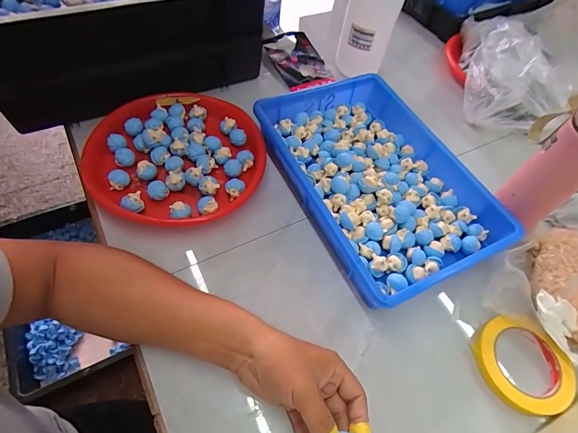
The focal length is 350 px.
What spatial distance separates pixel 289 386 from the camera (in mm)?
311

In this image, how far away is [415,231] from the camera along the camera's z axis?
19.65 inches

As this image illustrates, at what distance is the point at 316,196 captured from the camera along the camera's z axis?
470 millimetres

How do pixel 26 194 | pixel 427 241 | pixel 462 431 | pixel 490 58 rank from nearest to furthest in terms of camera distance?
pixel 462 431
pixel 427 241
pixel 490 58
pixel 26 194

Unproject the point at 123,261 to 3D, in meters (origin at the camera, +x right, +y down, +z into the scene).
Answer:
(-0.177, 0.048, 0.373)

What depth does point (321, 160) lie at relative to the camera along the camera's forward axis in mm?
540

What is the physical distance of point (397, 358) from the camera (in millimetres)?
423

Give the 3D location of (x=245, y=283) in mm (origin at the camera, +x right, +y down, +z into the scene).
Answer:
(-56, 87, 449)

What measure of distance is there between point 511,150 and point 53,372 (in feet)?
4.07

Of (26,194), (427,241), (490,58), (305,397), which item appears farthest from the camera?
(26,194)

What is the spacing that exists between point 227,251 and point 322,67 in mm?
433

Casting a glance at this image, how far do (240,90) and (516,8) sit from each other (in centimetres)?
69.4

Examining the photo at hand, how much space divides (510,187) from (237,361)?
1.353ft

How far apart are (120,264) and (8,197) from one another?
1213 millimetres

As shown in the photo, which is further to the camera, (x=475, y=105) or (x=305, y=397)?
(x=475, y=105)

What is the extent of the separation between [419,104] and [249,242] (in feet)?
1.74

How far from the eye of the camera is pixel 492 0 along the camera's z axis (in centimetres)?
77.4

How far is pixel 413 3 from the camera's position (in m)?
0.82

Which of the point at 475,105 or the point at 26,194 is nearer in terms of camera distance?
the point at 475,105

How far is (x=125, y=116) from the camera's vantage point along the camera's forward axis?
0.53 m

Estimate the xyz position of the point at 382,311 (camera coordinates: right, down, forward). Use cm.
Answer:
(12.0, 12.2, 44.8)

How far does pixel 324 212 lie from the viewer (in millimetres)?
460

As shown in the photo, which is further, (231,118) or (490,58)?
(490,58)
